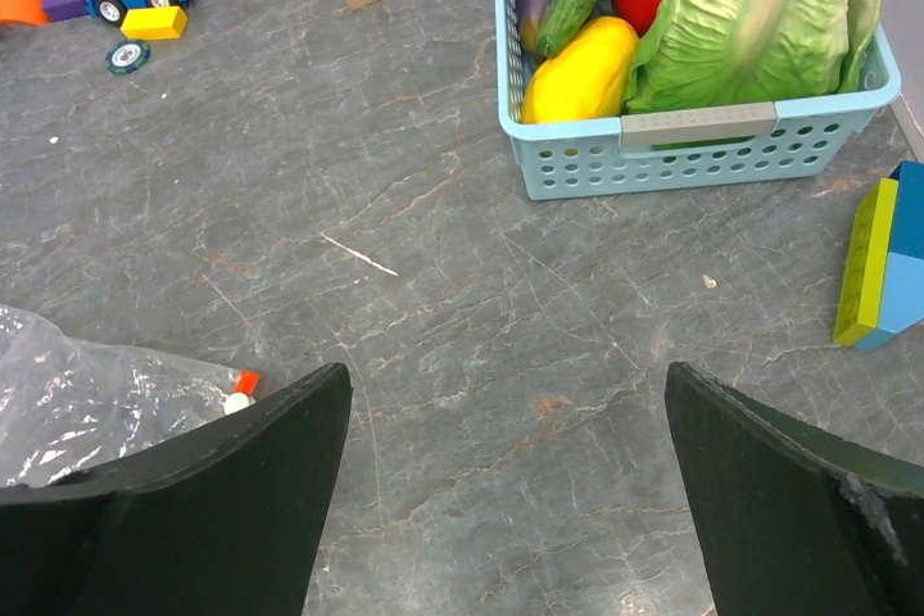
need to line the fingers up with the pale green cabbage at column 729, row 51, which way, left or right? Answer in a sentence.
To line up with the pale green cabbage at column 729, row 51, the gripper must shift right.

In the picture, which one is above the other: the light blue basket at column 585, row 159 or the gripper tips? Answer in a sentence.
The light blue basket at column 585, row 159 appears above the gripper tips in the picture.

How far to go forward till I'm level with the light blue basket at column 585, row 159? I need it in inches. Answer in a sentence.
Counting only the direction the gripper points, the light blue basket at column 585, row 159 is ahead of the jaw tips by 8 inches.

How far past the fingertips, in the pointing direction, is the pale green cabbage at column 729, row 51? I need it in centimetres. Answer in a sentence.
Measured along the approach axis, the fingertips are short of the pale green cabbage at column 729, row 51 by 21 centimetres.

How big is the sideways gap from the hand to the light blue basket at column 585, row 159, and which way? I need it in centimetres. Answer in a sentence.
The arm's lateral step to align the jaws with the light blue basket at column 585, row 159 is 4 centimetres right.

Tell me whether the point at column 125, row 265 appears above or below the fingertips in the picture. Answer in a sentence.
In the picture, the point at column 125, row 265 is above the fingertips.

